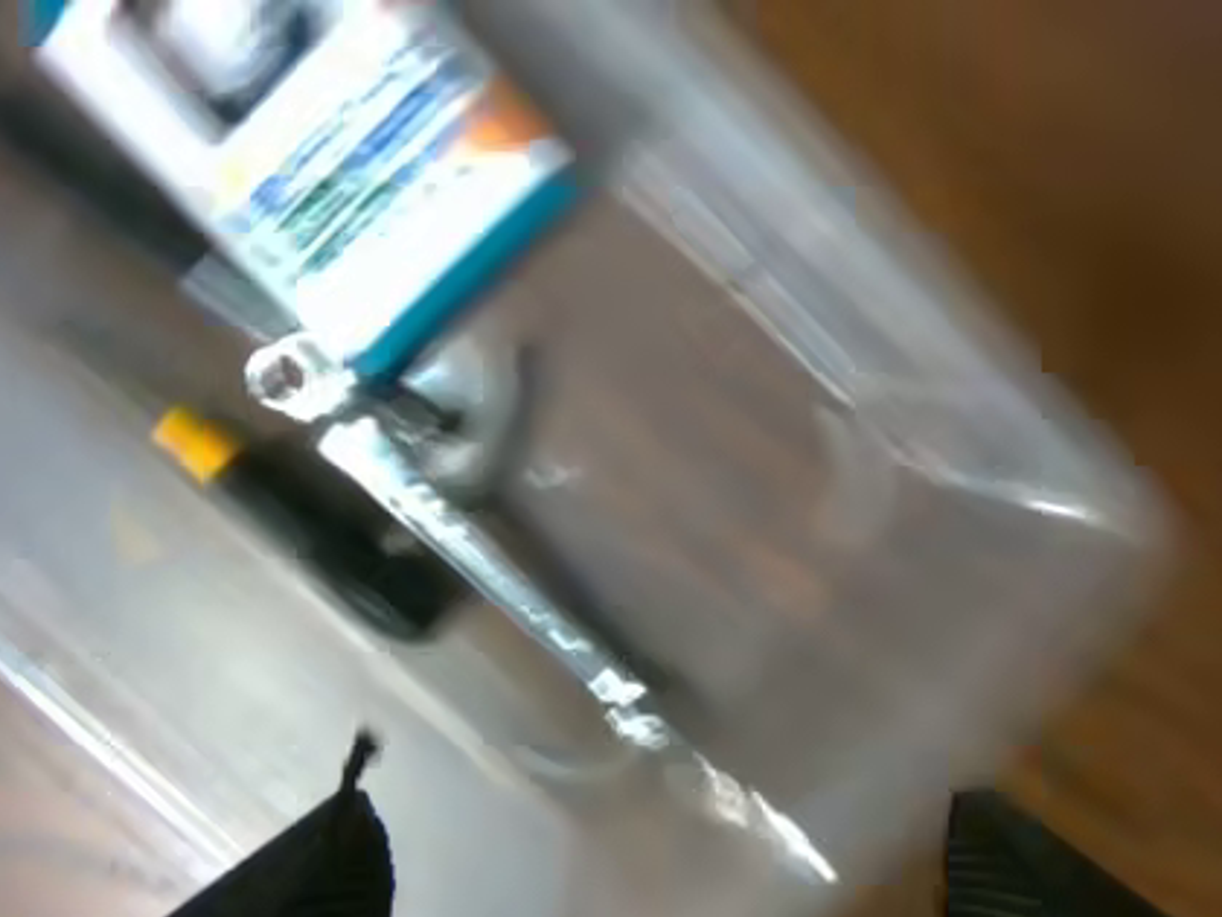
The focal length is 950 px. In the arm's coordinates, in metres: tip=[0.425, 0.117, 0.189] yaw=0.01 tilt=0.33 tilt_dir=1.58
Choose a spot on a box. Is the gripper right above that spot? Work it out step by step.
Box: pixel (365, 147)
Going straight down, the gripper lands at: (663, 570)
Offset right in the picture ≈ -0.082 m
Offset up in the picture ≈ 0.119 m
Picture right, in the arm's axes = (cos(yaw), sin(yaw)) = (cos(0.01), sin(0.01)) = (1.000, 0.010)
Picture up, in the arm's axes = (-sin(yaw), cos(yaw)) = (-0.010, 1.000)
Move = offset right × picture right + offset up × picture up = -0.082 × (1.000, 0.010) + 0.119 × (-0.010, 1.000) = (-0.083, 0.118) m
Goal = tip + move = (0.425, 0.117) + (-0.083, 0.118) = (0.342, 0.235) m
Distance to move = √((-0.083)² + 0.118²) = 0.144 m
Lined up (within 0.02 m)? 0.144 ≥ 0.02, so no
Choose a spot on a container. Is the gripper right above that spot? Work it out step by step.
Container: pixel (1019, 525)
Going straight down, the gripper lands at: (663, 570)
Offset right in the picture ≈ 0.109 m
Offset up in the picture ≈ 0.015 m
Picture right, in the arm's axes = (cos(yaw), sin(yaw)) = (cos(0.01), sin(0.01)) = (1.000, 0.010)
Picture up, in the arm's axes = (-sin(yaw), cos(yaw)) = (-0.010, 1.000)
Move = offset right × picture right + offset up × picture up = 0.109 × (1.000, 0.010) + 0.015 × (-0.010, 1.000) = (0.109, 0.016) m
Goal = tip + move = (0.425, 0.117) + (0.109, 0.016) = (0.534, 0.133) m
Distance to move = √(0.109² + 0.016²) = 0.110 m
Lined up (within 0.02 m)? 0.110 ≥ 0.02, so no
